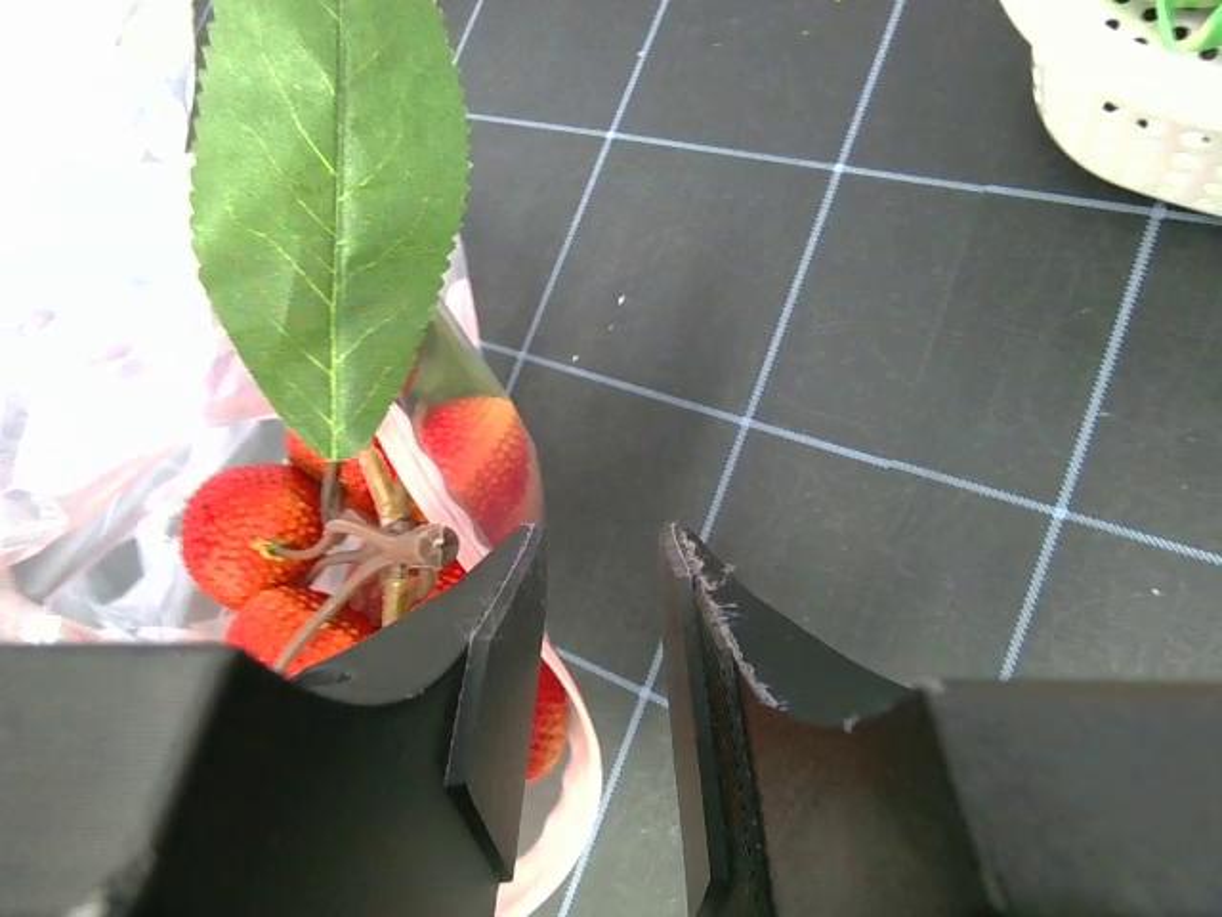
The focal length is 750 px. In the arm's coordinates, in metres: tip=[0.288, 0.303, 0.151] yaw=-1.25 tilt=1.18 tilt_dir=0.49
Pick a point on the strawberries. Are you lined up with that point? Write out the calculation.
Strawberries: pixel (249, 518)
Where the gripper would land, going straight down: (745, 602)
Gap right in the picture ≈ -0.083 m
Gap up in the picture ≈ 0.009 m
Picture right, in the arm's axes = (cos(yaw), sin(yaw)) = (cos(-1.25), sin(-1.25)) = (0.315, -0.949)
Picture up, in the arm's axes = (-sin(yaw), cos(yaw)) = (0.949, 0.315)
Move = gap right * picture right + gap up * picture up = -0.083 * (0.315, -0.949) + 0.009 * (0.949, 0.315) = (-0.018, 0.082) m
Target = tip + move = (0.288, 0.303) + (-0.018, 0.082) = (0.270, 0.385) m
Length of the move = sqrt((-0.018)^2 + 0.082^2) = 0.084 m
Lined up (within 0.02 m)? 0.084 >= 0.02, so no
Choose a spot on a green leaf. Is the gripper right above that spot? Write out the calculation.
Green leaf: pixel (329, 191)
Where the gripper would land, going straight down: (745, 602)
Gap right in the picture ≈ -0.024 m
Gap up in the picture ≈ 0.050 m
Picture right, in the arm's axes = (cos(yaw), sin(yaw)) = (cos(-1.25), sin(-1.25)) = (0.315, -0.949)
Picture up, in the arm's axes = (-sin(yaw), cos(yaw)) = (0.949, 0.315)
Move = gap right * picture right + gap up * picture up = -0.024 * (0.315, -0.949) + 0.050 * (0.949, 0.315) = (0.040, 0.039) m
Target = tip + move = (0.288, 0.303) + (0.040, 0.039) = (0.328, 0.342) m
Length of the move = sqrt(0.040^2 + 0.039^2) = 0.056 m
Lined up (within 0.02 m)? 0.056 >= 0.02, so no
